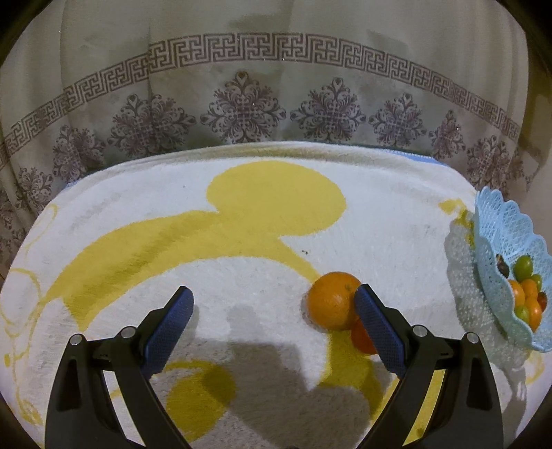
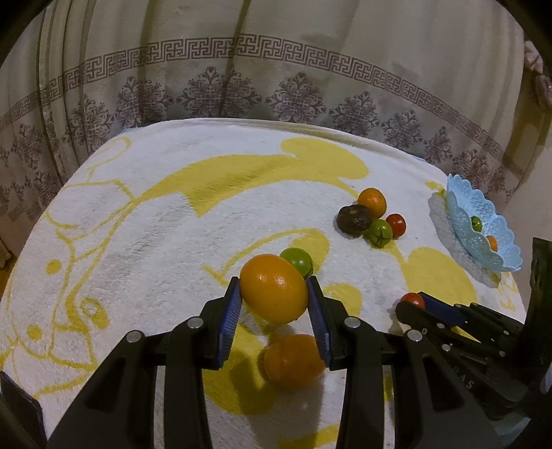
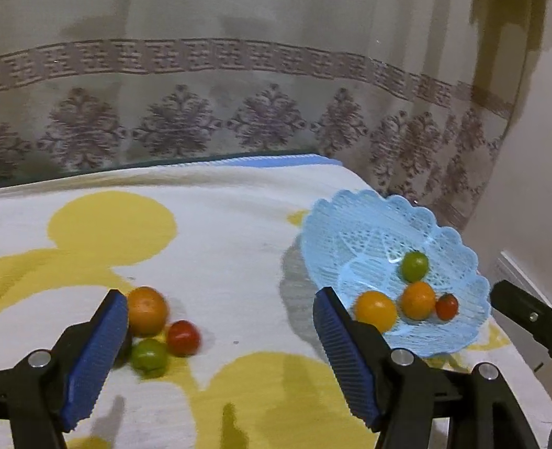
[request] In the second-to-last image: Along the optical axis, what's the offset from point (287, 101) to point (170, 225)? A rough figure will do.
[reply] -0.23 meters
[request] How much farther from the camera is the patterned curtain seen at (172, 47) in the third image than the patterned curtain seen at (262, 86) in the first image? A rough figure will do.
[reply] 0.09 meters
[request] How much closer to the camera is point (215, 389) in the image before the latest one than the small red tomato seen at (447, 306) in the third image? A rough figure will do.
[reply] 0.17 meters
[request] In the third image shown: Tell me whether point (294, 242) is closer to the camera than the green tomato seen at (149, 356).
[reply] No
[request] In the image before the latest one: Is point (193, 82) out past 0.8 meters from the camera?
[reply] No
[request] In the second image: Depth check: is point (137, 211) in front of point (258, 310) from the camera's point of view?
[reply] No
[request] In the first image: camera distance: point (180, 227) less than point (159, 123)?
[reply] Yes
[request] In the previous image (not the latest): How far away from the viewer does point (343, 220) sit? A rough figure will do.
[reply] 0.21 meters
